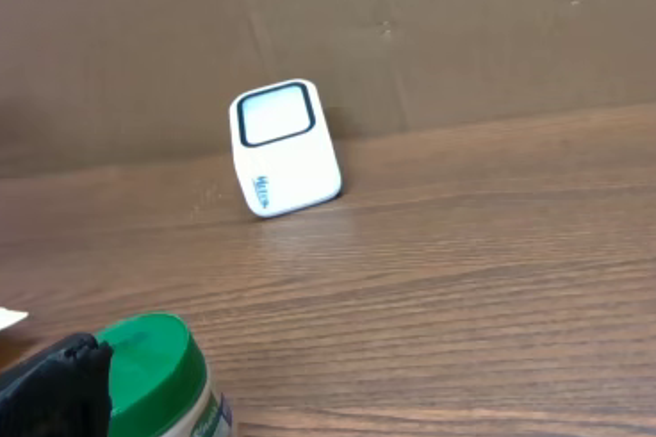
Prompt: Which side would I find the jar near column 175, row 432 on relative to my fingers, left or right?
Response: left

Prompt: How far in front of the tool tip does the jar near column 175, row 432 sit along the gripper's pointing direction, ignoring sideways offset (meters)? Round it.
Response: 0.11 meters

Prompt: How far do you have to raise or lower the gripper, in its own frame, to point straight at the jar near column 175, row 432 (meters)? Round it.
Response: down: 0.15 meters

